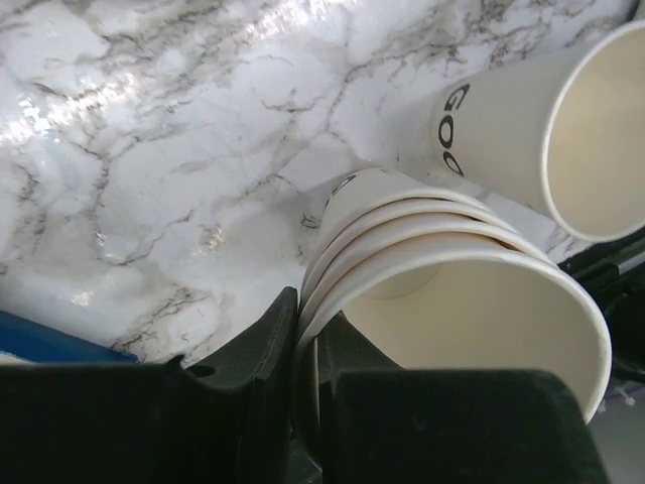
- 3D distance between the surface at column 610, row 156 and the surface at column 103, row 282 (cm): 28
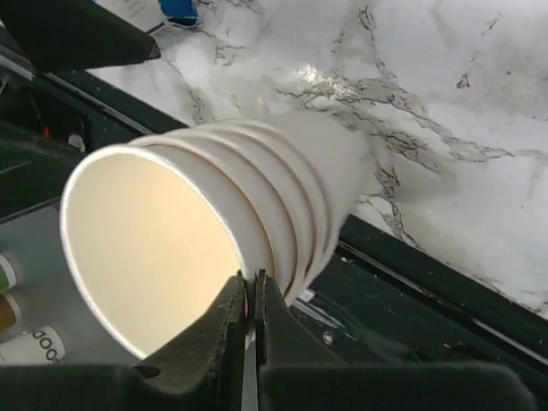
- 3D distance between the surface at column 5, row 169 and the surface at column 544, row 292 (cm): 29
